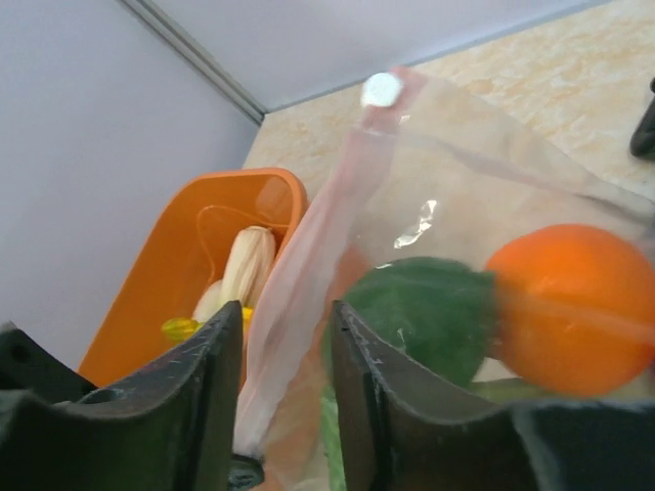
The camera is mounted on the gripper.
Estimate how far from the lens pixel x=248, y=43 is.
roughly 77.6 centimetres
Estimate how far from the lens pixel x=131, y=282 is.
roughly 54.3 centimetres
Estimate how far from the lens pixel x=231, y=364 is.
roughly 11.7 centimetres
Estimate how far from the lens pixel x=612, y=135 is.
roughly 42.8 centimetres
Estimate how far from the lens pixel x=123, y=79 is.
roughly 74.3 centimetres
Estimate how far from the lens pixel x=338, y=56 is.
roughly 74.2 centimetres
